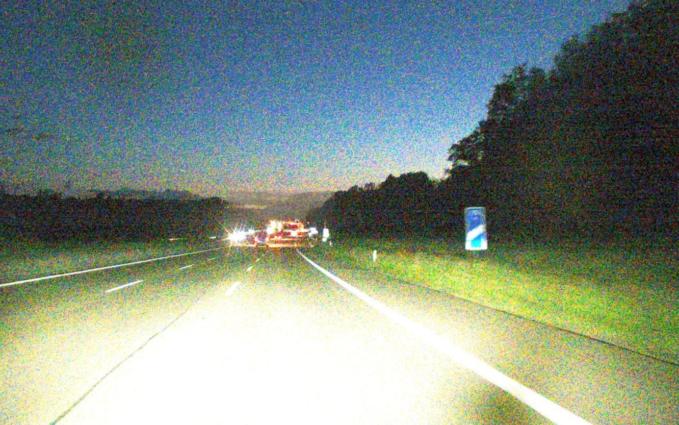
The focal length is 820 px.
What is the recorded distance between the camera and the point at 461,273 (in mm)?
27130

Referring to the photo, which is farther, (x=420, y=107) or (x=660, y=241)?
(x=420, y=107)

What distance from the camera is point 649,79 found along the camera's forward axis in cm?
5961

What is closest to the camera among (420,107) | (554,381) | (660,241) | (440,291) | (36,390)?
(36,390)

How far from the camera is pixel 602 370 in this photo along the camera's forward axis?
405 inches

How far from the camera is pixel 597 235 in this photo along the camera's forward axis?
87.1 feet

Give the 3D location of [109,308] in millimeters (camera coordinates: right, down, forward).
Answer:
(-5013, 2000, 17652)

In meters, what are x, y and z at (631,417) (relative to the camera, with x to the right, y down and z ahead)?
(2.63, 1.77, 7.55)

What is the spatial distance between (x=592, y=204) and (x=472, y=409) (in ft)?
95.0

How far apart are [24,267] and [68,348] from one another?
21.4 meters

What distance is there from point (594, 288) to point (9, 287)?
16417 mm

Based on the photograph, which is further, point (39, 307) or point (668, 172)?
point (668, 172)

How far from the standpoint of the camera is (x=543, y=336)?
46.0 feet

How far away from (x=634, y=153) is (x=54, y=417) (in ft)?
110

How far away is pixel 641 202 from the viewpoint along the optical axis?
103 ft

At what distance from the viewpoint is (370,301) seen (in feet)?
69.8

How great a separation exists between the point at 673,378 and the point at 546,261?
601 inches

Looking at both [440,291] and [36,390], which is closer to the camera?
[36,390]

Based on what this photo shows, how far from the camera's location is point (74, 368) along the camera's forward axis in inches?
374

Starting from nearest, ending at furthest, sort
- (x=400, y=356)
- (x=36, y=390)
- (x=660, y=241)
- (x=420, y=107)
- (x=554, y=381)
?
(x=36, y=390), (x=554, y=381), (x=400, y=356), (x=660, y=241), (x=420, y=107)

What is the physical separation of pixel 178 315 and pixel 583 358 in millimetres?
8322

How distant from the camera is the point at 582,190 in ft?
128

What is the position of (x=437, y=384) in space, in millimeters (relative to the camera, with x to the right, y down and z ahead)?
(1084, 1815, 9153)
